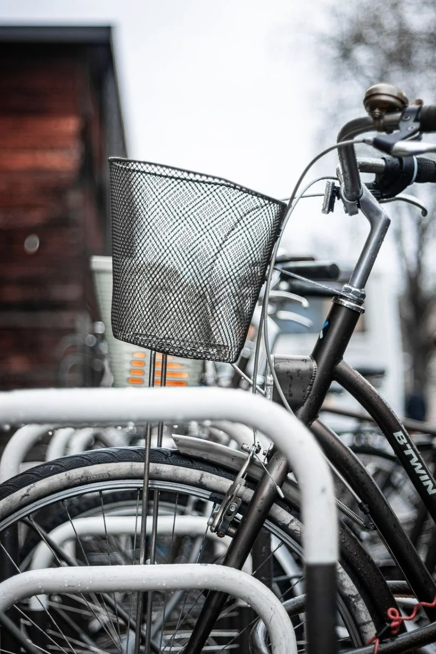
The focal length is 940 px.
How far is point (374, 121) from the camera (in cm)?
105.0
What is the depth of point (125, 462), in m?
1.178
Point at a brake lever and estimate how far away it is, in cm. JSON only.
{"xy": [408, 200], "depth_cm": 134.2}
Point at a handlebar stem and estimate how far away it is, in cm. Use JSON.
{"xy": [372, 238], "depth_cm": 121.4}
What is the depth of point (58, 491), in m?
1.158
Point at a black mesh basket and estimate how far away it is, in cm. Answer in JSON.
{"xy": [187, 258], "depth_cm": 109.7}
